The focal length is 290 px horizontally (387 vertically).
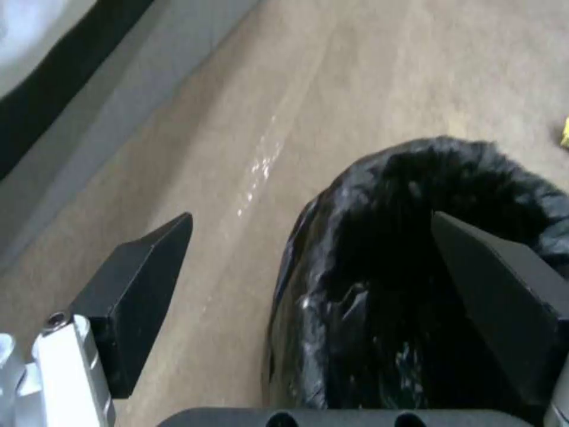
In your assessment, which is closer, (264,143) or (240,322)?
(240,322)

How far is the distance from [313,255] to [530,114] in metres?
0.796

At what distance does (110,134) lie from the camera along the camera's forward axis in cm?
47.9

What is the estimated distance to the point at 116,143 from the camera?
49.6cm

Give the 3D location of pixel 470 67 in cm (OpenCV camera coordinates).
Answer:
(46.8, -28.5, 73.4)

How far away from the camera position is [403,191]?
0.828ft

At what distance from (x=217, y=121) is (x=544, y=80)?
2.780 feet

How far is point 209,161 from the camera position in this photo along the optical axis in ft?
1.731

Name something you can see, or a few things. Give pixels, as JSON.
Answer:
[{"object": "bin", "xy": [415, 284]}]

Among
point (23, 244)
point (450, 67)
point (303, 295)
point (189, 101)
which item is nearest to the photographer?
point (303, 295)

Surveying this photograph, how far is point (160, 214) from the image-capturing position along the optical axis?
1.570ft

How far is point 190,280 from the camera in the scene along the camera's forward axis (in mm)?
447

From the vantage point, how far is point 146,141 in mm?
522

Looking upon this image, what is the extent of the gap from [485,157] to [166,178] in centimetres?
45.8

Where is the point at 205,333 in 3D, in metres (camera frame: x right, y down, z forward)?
(-0.118, 0.126, 0.423)

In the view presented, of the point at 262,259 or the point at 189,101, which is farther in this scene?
the point at 189,101

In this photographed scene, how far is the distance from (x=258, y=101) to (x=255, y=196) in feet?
0.553

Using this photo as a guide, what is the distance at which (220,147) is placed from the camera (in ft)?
1.777
